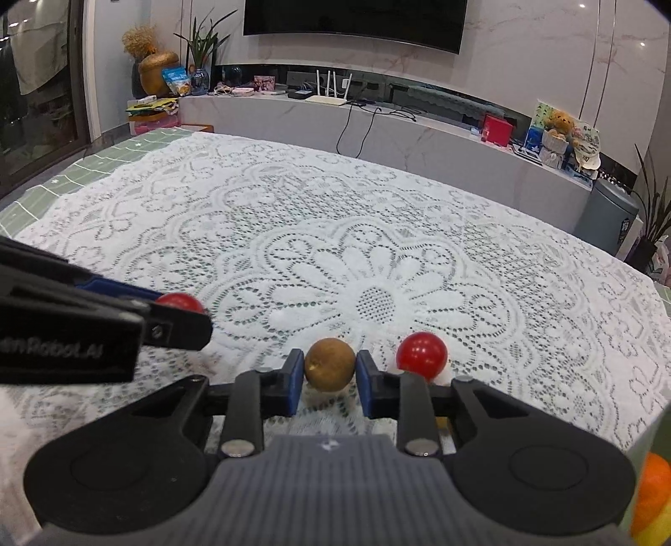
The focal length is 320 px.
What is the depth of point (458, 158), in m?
1.277
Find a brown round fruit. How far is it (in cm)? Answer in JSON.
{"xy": [329, 359], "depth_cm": 13.5}
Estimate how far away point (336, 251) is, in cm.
27.3
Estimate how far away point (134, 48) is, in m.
1.478
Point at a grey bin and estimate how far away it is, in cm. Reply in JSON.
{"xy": [595, 226], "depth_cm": 98.2}
